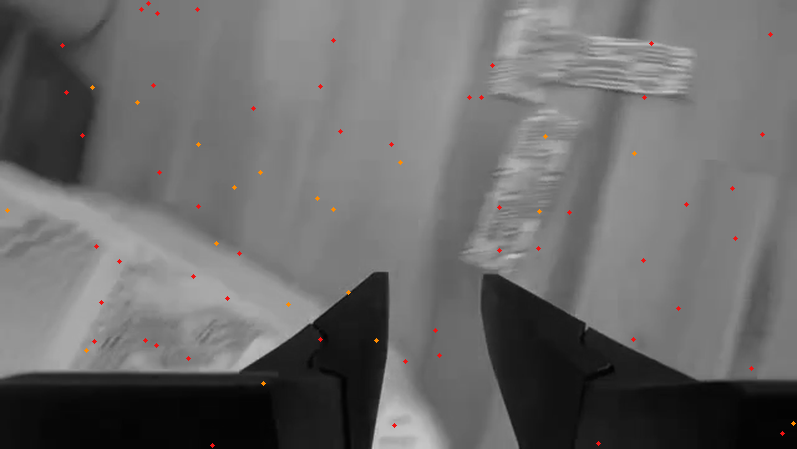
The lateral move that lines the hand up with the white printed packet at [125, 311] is 155 millimeters to the left.
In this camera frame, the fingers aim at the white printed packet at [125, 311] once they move down.
